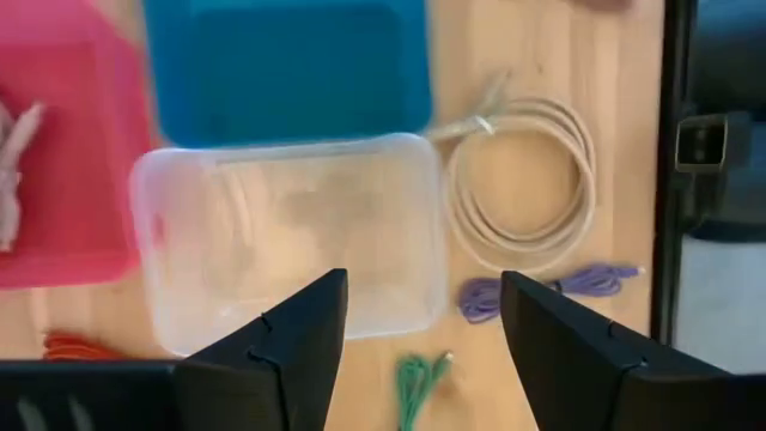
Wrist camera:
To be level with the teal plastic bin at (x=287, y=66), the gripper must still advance 24.4 cm.
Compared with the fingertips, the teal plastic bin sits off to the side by 9.2 cm to the left.
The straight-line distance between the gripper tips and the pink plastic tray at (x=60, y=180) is 33.5 cm.
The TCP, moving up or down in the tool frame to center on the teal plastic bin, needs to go 6.5 cm up.
